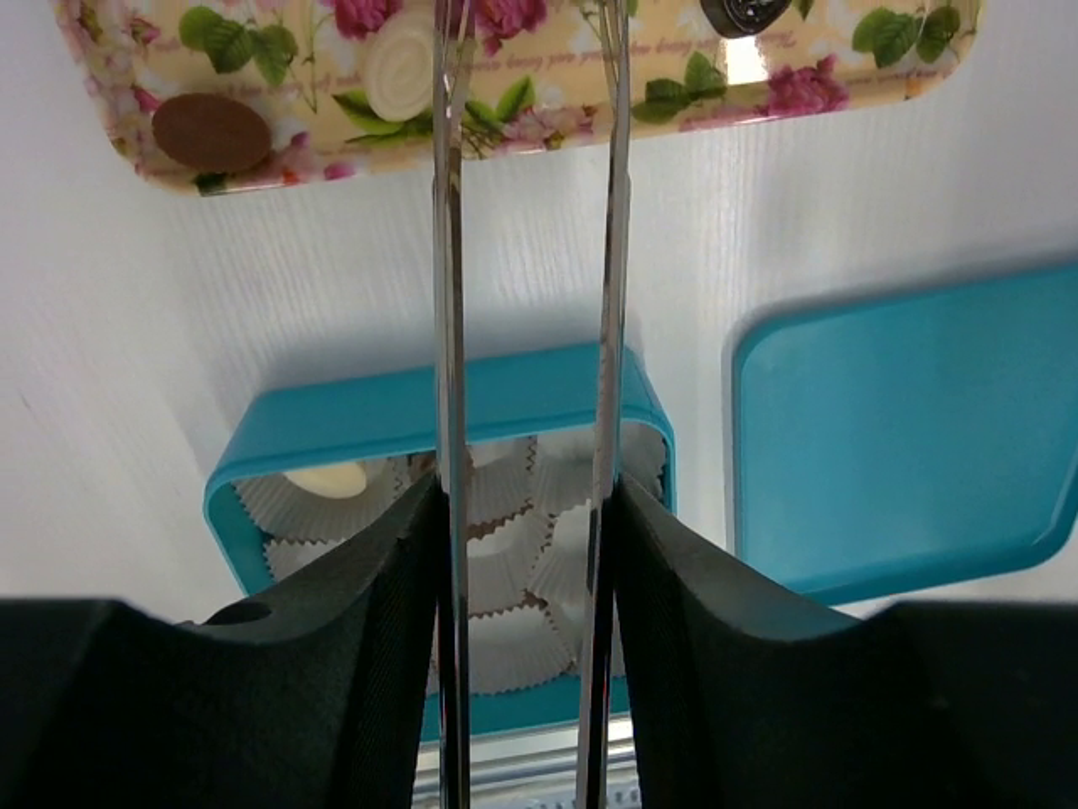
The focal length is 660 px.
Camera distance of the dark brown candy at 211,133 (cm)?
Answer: around 21.6 centimetres
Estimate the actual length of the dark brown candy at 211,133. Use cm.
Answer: around 3.7 centimetres
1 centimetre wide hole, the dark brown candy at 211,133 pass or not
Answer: no
